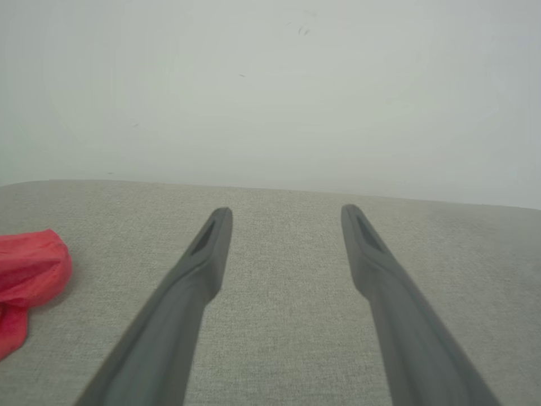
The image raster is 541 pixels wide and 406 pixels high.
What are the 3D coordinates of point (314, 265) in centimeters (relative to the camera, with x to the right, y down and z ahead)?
(4.8, 6.9, 30.3)

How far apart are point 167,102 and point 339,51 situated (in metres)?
0.346

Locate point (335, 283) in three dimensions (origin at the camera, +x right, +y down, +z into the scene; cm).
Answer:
(6.6, 8.3, 28.2)

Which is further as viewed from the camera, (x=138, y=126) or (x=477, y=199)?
(x=477, y=199)

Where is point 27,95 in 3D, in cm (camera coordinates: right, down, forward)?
(-45.6, -20.2, 53.9)

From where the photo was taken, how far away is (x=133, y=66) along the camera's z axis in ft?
1.697

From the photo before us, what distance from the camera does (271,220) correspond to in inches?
14.77

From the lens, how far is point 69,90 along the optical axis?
0.537m

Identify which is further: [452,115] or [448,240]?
[452,115]

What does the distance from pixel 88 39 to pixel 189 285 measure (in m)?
0.598

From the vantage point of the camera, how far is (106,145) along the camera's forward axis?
0.592m

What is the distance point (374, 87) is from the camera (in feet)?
1.772

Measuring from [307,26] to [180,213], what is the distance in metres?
0.400

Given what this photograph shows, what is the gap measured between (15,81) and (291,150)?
532 mm

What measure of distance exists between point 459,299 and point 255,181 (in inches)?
18.03

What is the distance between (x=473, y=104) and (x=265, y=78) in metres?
0.463

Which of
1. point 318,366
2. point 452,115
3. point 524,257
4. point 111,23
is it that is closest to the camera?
point 318,366

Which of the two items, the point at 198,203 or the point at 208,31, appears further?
the point at 208,31

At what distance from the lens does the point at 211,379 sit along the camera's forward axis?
0.203 metres

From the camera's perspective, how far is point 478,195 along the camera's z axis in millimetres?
678

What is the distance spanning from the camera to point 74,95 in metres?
0.542

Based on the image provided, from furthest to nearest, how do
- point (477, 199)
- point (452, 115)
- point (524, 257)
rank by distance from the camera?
point (477, 199) > point (452, 115) > point (524, 257)

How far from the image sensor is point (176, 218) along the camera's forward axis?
14.42 inches
